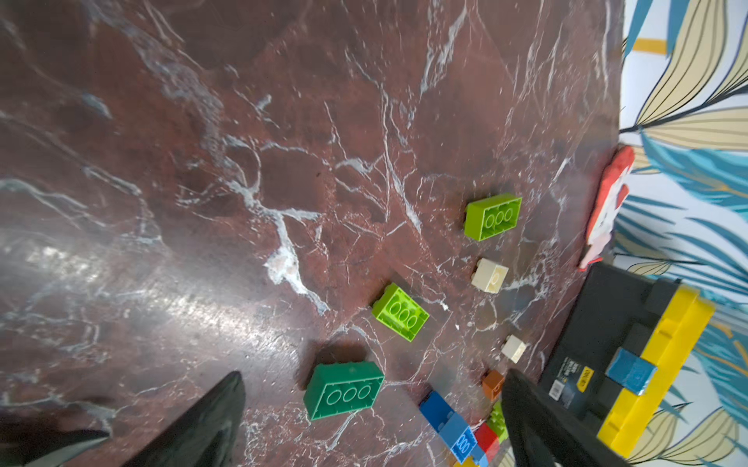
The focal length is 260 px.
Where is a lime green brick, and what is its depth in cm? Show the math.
Location: (398, 312)
Endpoints: (389, 327), (411, 298)
Size in the image = √((411 - 389)² + (327 - 298)²) = 36 px
Actual size ≈ 3.3 cm
Depth = focal length · actual size / size in the image = 260 · 3.3 / 36 = 23.8 cm
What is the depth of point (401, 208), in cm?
21.8
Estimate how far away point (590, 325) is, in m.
0.586
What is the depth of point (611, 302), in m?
0.563
